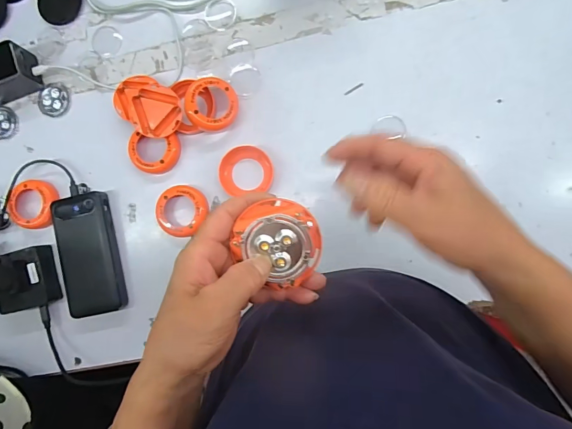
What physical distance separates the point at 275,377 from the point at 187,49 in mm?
428

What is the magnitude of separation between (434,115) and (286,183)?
0.644 feet

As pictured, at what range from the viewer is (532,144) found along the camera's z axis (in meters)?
0.469

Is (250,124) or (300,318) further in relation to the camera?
(250,124)

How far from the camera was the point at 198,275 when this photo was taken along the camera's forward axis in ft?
0.801

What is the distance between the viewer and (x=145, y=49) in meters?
0.501

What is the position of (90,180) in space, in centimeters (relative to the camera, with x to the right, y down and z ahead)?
(-27.2, -4.7, 50.5)

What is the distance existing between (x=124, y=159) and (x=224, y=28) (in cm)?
22.1

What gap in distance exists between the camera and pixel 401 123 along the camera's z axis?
18.74 inches

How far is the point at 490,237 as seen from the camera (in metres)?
0.234

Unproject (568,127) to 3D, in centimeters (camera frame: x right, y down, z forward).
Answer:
(32.6, -10.2, 46.7)

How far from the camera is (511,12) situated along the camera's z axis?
471 mm

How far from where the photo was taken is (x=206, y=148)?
19.49 inches

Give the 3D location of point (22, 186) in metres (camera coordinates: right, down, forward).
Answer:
(-0.357, -0.039, 0.487)

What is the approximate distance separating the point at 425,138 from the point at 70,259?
48.0 centimetres

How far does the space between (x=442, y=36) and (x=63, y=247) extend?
1.807 ft

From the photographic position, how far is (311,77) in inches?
18.94

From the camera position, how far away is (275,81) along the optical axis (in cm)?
48.2

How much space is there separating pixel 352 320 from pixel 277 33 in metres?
0.379

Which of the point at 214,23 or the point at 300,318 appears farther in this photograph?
the point at 214,23

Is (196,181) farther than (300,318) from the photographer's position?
Yes
